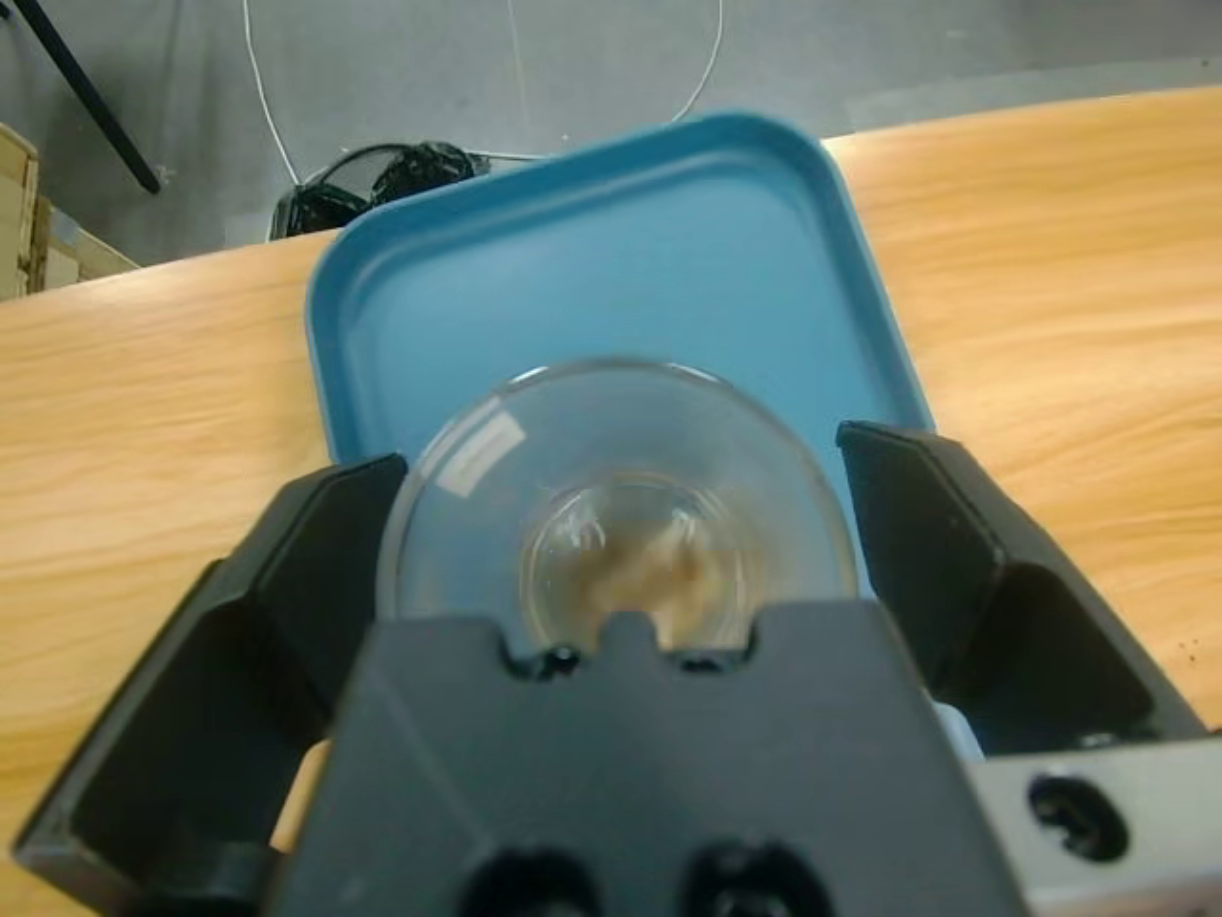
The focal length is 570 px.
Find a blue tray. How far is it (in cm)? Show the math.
Pixel: (694, 243)
Endpoints: (324, 258), (899, 337)
Apparent size = √((899 - 324)² + (337 - 258)²) = 580 px
Physical size ≈ 17.8 cm
Depth = focal length × physical size / apparent size = 570 × 17.8 / 580 = 17.5 cm
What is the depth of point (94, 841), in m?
0.052
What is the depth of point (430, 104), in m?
1.082
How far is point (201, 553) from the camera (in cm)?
18.0
